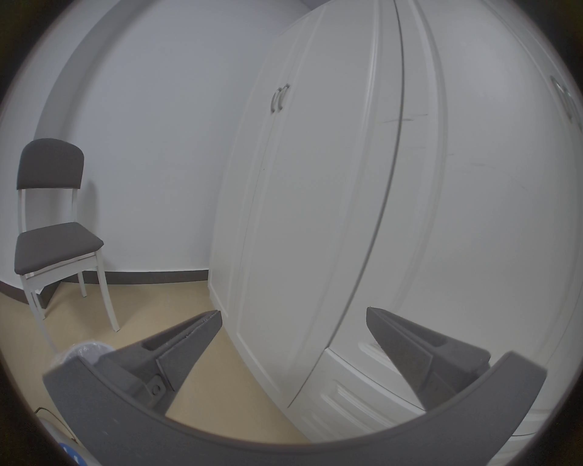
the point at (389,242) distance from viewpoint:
21.2 centimeters
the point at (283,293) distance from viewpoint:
37.9 centimeters
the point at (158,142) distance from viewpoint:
63.5 centimeters
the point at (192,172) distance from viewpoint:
82.3 centimeters
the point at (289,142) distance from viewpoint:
39.3 centimeters
